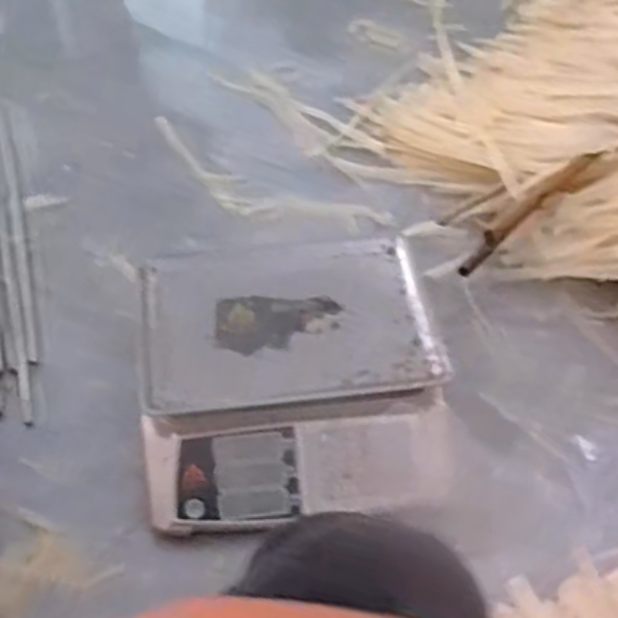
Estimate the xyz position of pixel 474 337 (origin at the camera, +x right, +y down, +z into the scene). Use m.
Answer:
(0.217, 0.041, 1.099)

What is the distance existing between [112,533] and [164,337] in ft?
0.740

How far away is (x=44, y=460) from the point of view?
3.093ft

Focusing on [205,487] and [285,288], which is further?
[285,288]

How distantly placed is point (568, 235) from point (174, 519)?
646 millimetres

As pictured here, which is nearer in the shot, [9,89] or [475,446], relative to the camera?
[475,446]

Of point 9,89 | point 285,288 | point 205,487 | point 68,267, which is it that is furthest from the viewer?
point 9,89

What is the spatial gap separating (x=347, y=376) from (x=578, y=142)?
539 mm

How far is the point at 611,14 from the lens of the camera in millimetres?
1416

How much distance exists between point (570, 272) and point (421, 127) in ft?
1.197

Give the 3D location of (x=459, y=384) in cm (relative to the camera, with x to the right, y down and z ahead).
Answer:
(18.4, 9.6, 101.7)

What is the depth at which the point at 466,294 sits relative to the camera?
1.149m

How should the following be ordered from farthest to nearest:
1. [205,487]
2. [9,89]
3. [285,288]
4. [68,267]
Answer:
[9,89] > [68,267] > [285,288] > [205,487]

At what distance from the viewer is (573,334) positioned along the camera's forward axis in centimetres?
112.4

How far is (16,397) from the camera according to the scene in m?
0.990

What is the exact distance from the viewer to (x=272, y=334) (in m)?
0.946

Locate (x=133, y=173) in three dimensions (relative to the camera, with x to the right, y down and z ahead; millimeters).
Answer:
(-262, -197, 1257)

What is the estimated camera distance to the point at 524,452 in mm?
893

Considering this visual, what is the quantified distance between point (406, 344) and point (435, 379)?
53 mm

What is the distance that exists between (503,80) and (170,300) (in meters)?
0.698

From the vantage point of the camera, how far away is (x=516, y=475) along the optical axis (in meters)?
0.885

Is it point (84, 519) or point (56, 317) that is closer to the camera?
point (84, 519)

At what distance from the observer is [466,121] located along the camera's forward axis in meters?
1.305
